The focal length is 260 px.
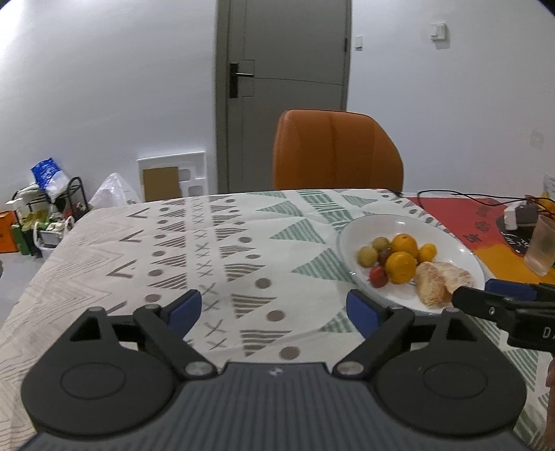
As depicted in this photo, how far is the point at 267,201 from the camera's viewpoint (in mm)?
479

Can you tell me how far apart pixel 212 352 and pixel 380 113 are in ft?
4.86

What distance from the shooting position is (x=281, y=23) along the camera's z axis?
1239 mm

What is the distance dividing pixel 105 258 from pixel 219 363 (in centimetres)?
23.8

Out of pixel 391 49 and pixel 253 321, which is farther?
pixel 391 49

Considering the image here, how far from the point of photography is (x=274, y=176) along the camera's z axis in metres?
0.68

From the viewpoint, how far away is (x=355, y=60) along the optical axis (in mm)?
1375

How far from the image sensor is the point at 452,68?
2.315ft

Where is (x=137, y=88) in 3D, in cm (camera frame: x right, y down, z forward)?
(-85.3, -88.5, 124.9)

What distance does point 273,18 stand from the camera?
3.971 feet

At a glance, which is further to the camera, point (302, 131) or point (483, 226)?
point (302, 131)

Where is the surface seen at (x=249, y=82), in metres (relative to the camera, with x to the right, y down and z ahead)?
(-0.160, -0.927, 1.410)

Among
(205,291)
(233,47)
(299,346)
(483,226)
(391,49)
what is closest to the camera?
(299,346)

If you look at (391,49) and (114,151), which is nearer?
(391,49)

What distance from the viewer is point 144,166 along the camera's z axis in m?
1.48

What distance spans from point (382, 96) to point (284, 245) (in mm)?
1307

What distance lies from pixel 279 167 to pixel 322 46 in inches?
51.19

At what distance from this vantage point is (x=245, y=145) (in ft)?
5.28

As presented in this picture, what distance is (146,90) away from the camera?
127.3 cm

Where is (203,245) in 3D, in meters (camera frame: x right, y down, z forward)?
(-0.101, 0.018, 0.351)

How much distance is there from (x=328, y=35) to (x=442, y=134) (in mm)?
1059

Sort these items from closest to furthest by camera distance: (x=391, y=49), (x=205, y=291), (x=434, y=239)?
(x=205, y=291) < (x=434, y=239) < (x=391, y=49)

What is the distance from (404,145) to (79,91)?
1.99 meters
